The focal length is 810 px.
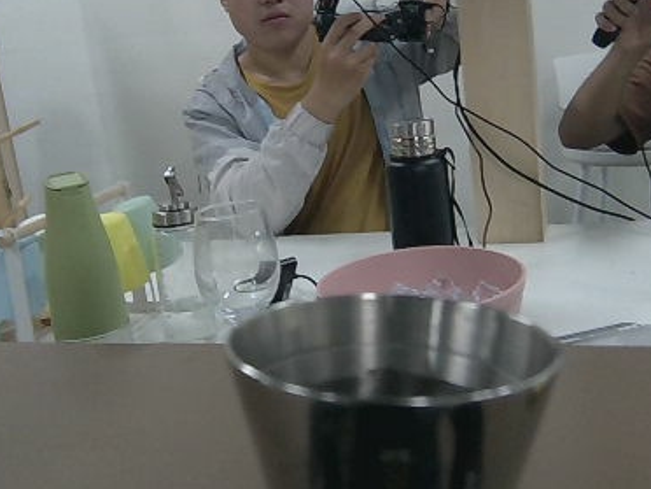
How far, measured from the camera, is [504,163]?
1.144m

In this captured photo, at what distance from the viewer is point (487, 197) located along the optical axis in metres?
1.120

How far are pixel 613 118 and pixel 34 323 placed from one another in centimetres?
105.2

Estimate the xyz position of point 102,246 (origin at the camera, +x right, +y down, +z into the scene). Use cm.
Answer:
(-20.8, 0.1, 76.0)

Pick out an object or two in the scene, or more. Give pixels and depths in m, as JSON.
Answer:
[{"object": "pink bowl", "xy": [424, 277], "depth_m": 0.857}, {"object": "steel cup", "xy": [394, 451], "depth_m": 0.201}]

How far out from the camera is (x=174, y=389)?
1.930 ft

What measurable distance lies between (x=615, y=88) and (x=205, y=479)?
1135 millimetres

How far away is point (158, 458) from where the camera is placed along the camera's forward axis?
49.7 cm

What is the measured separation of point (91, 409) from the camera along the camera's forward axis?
577 mm

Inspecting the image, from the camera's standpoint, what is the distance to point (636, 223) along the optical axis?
1.197 m

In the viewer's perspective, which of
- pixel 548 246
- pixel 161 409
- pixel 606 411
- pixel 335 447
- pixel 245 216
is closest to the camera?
pixel 335 447

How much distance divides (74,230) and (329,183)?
2.323 feet

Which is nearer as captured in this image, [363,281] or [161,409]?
[161,409]

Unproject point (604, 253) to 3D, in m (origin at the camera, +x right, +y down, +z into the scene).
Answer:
(0.369, 0.011, 1.084)

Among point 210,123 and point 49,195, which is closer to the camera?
point 49,195

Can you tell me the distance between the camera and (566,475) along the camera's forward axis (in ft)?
1.399

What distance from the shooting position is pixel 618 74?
52.87 inches

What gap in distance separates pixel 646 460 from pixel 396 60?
101.3 centimetres
